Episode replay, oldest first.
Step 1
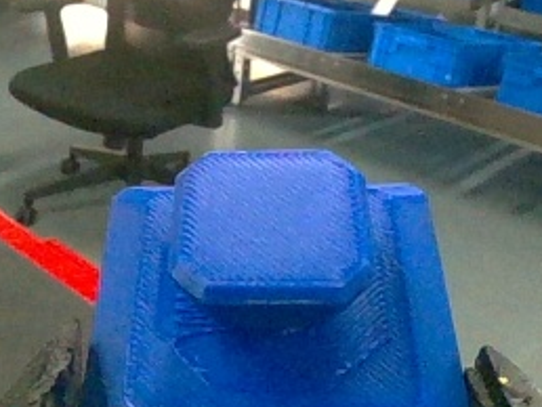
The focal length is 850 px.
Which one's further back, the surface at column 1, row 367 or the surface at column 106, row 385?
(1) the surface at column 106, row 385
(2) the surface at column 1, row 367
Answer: 2
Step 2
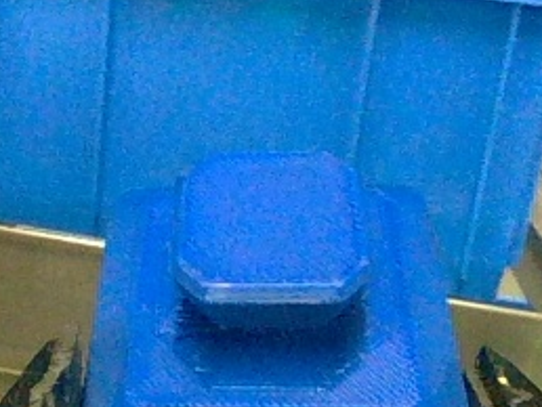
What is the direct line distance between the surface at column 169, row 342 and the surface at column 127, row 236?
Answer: 18 mm
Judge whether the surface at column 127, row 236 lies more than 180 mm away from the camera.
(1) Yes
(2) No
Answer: 2
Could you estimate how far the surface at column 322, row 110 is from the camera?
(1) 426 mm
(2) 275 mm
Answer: 1
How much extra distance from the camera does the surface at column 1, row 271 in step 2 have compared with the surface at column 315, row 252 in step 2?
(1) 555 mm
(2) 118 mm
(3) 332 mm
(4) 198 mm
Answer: 3
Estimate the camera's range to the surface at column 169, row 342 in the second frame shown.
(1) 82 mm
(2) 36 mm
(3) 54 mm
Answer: 1
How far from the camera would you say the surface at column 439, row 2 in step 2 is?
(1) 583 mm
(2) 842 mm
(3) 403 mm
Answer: 3
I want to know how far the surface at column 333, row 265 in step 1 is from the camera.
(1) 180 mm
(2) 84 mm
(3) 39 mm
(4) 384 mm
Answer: 2
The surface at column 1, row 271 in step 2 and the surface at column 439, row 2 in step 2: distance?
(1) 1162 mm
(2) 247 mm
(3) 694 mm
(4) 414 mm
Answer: 2
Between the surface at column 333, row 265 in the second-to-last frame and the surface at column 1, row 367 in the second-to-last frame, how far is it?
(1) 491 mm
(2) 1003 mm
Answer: 1
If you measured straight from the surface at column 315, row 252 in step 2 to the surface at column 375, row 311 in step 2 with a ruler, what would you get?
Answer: 11 mm
